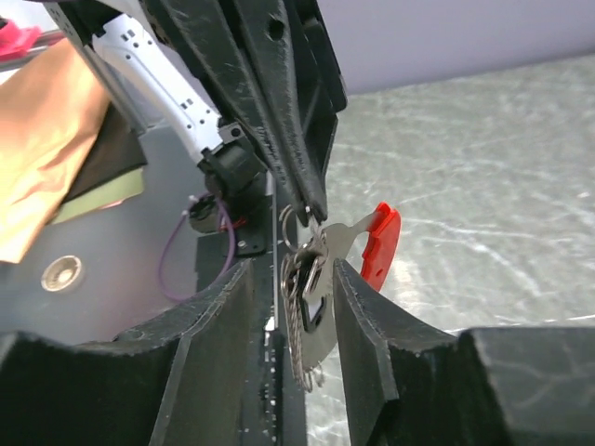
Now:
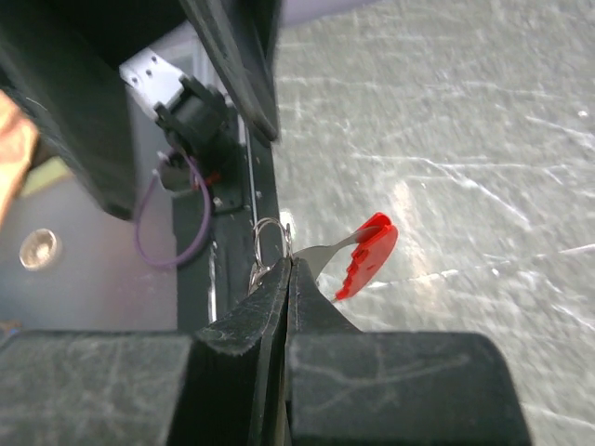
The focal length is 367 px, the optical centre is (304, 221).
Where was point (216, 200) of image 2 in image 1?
[241, 243]
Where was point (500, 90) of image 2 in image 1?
[508, 169]
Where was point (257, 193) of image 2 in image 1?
[278, 241]
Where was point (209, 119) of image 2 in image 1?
[248, 167]
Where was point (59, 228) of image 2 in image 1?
[84, 256]
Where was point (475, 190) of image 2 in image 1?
[486, 255]
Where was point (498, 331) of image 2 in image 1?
hidden
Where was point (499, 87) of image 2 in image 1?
[507, 167]
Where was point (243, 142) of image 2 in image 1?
[270, 195]
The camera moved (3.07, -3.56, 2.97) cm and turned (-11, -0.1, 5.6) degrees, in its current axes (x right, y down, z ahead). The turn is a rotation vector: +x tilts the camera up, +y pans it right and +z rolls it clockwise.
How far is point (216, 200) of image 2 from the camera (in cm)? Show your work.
In image 1: (241, 243)
Lens distortion: small
Corrected for the turn = (241, 243) rotated by (11, 0.1, -5.6) degrees = (240, 178)
Disparity in x = 240 - 216 = 24 px
Pixels from centre = 240 - 304 = -64 px
Depth = (focal length * move right - pixels from centre * move ahead) / disparity = (367 * 3.07 - (-64) * 2.97) / 24 = (1126.69 - (-190.08)) / 24 = 1316.77 / 24 = 54.9 cm
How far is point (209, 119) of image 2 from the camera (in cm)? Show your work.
In image 1: (248, 167)
Lens distortion: small
Corrected for the turn = (248, 167) rotated by (11, 0.1, -5.6) degrees = (237, 98)
Disparity in x = 237 - 209 = 28 px
Pixels from centre = 237 - 304 = -67 px
Depth = (focal length * move right - pixels from centre * move ahead) / disparity = (367 * 3.07 - (-67) * 2.97) / 28 = (1126.69 - (-198.99)) / 28 = 1325.68 / 28 = 47.3 cm
